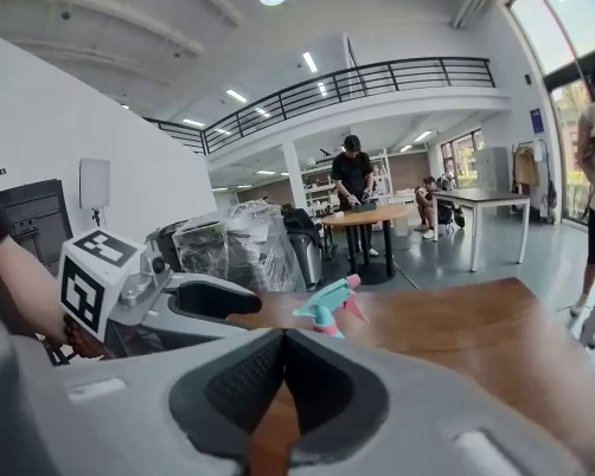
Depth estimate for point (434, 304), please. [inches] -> 14.6
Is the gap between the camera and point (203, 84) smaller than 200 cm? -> No.
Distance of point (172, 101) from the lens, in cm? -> 418.4
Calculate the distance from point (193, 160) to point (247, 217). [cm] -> 222.4
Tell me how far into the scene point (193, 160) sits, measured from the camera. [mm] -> 2327
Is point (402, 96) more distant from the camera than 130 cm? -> Yes.
